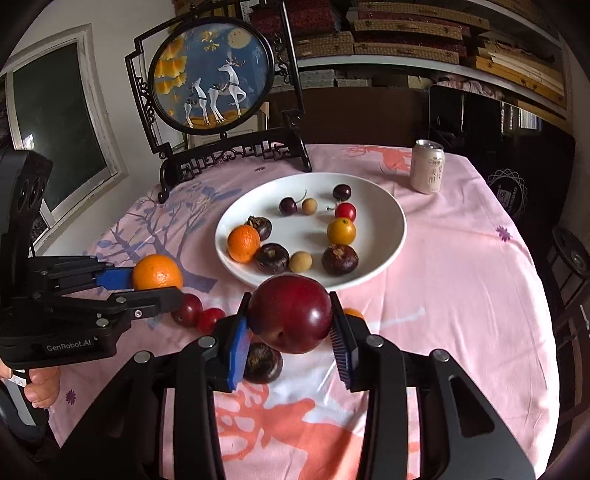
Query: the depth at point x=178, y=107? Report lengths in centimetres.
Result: 42.7 centimetres
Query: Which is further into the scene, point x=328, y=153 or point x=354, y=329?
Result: point x=328, y=153
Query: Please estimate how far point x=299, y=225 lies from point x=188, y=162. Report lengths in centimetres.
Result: 38.9 centimetres
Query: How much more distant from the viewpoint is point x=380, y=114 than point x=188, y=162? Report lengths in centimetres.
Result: 39.5 centimetres
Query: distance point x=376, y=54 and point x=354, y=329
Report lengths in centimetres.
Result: 120.7 centimetres
